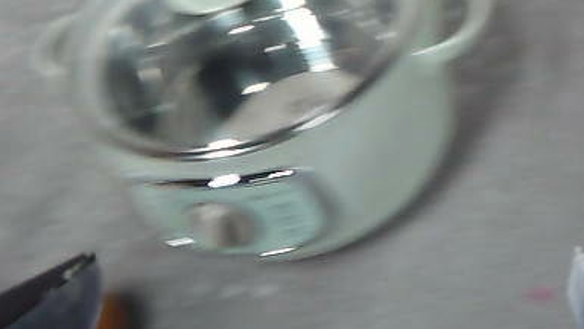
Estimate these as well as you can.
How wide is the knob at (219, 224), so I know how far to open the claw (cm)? 3.7
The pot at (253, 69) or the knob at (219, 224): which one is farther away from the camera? pot
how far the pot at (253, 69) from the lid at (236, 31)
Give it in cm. 3.6
